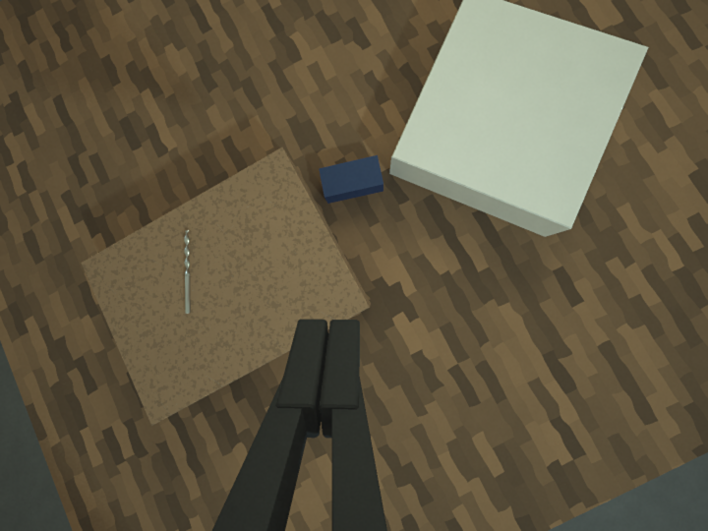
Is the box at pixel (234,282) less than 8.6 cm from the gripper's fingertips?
nope
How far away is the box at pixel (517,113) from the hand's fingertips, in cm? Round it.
24
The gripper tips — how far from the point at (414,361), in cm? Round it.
18
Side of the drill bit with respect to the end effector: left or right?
left
